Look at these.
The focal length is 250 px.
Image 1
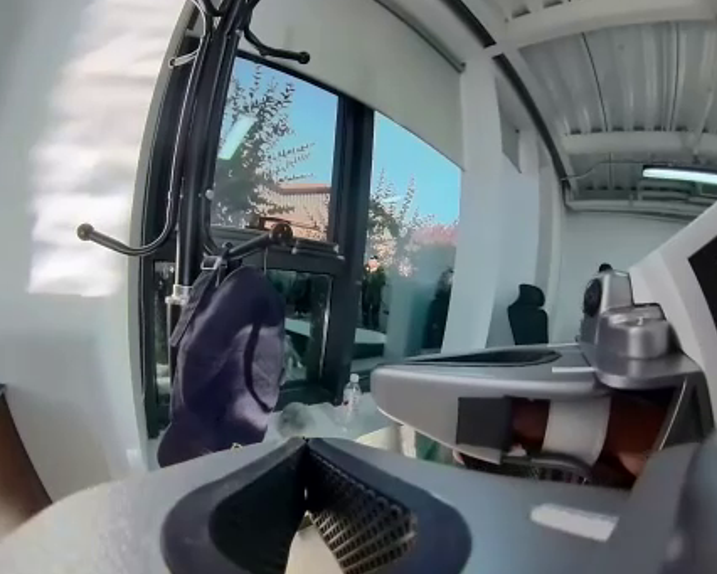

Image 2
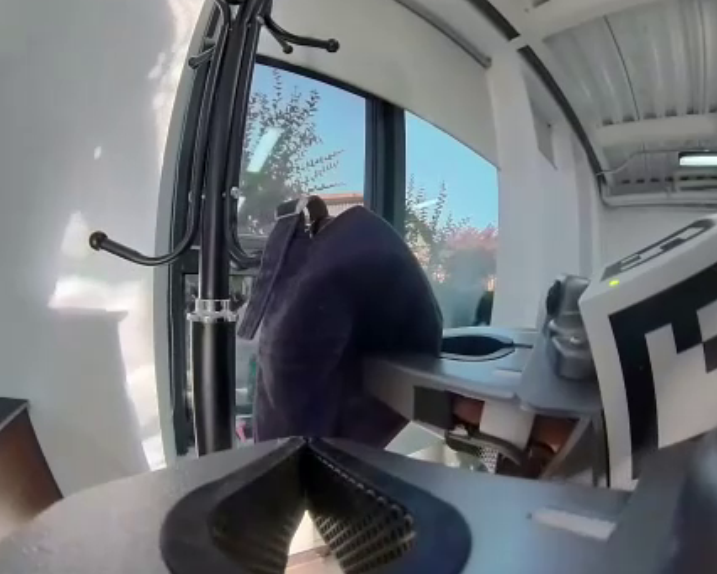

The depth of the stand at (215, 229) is 220 millimetres.
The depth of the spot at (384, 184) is 1018 millimetres.
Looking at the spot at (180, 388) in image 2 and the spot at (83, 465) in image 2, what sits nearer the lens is the spot at (83, 465) in image 2.
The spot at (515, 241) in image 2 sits 1408 millimetres from the camera.
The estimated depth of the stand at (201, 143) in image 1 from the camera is 242 millimetres.
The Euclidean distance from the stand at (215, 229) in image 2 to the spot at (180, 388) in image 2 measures 665 millimetres.
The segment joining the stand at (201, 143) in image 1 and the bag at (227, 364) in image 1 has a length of 253 millimetres.
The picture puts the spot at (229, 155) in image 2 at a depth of 223 millimetres.
